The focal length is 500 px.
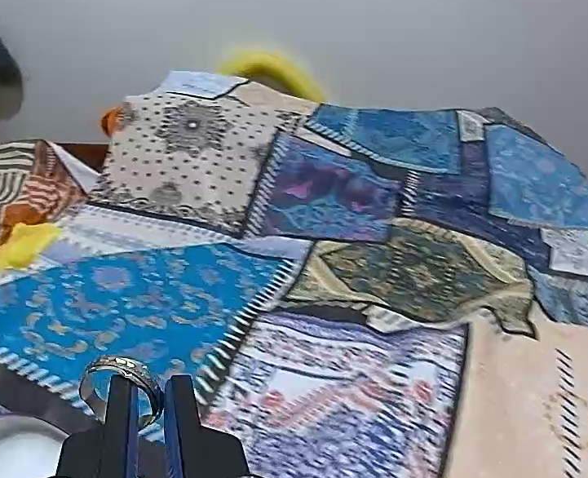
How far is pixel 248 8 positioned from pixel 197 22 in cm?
16.2

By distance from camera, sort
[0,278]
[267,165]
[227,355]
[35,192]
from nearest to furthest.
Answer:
1. [227,355]
2. [0,278]
3. [267,165]
4. [35,192]

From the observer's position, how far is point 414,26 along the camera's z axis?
134.2 cm

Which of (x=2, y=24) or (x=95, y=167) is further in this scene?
(x=2, y=24)

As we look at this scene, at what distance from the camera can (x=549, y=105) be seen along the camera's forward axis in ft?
4.58

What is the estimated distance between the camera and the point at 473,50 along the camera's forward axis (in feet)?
4.44

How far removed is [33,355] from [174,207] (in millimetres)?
325

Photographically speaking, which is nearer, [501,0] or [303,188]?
[303,188]

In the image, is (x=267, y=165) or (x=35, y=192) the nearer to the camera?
(x=267, y=165)

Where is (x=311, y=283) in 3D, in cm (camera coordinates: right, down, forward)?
(1.7, 4.1, 47.3)

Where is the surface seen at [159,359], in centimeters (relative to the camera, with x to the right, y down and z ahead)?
(-9.5, 8.7, 34.7)

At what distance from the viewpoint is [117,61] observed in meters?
1.49

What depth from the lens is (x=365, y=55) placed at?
4.629ft

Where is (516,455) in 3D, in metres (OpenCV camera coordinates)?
(0.150, 0.128, 0.277)

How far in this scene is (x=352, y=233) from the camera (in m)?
0.54

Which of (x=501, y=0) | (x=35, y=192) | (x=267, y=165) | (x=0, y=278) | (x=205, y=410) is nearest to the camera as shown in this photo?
(x=205, y=410)

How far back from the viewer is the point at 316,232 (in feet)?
1.85

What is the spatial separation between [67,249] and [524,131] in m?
0.75

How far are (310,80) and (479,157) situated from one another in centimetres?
82.6

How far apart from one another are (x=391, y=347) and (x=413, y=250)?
17.3 cm

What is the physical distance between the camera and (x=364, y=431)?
10.51 inches

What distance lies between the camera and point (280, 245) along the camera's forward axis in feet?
1.76

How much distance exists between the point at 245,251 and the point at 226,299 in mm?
104
